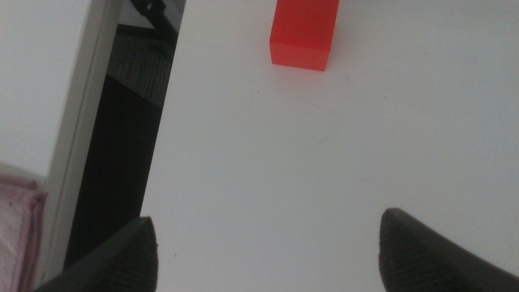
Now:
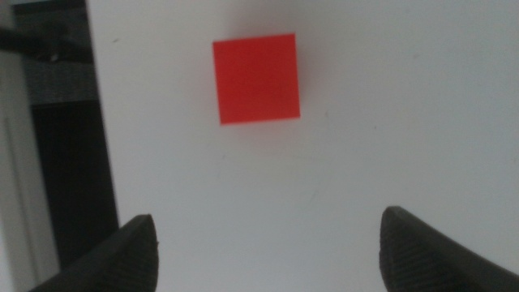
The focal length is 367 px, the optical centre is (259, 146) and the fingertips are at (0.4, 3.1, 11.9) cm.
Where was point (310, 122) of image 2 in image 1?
[334, 81]
